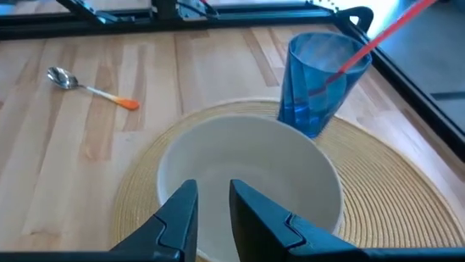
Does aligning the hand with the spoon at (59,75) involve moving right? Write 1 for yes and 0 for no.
0
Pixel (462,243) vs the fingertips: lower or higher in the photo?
lower
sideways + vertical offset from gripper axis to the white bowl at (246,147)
52 mm to the right, 58 mm down
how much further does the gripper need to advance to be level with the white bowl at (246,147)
209 mm
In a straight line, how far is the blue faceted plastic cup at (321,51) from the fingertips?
312 mm
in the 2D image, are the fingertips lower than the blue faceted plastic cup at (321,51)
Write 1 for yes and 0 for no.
1
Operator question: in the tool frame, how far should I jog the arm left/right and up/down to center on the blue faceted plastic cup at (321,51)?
151 mm to the right, 48 mm up
